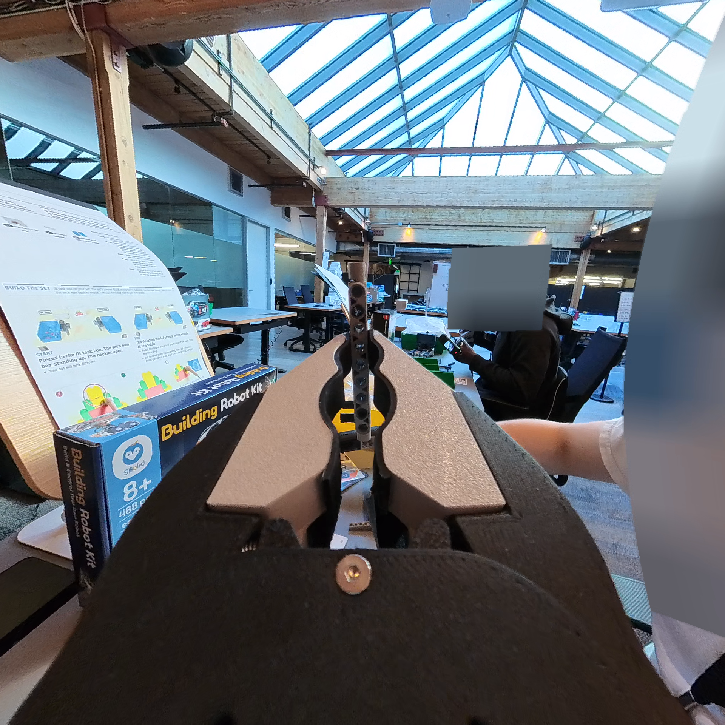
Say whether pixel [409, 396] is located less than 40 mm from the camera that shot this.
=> no
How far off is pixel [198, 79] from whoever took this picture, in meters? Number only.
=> 3.274
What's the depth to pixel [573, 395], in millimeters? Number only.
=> 1229
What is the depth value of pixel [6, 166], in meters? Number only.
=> 2.954
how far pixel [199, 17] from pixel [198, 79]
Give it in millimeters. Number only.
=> 1392
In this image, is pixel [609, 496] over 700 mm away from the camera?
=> yes
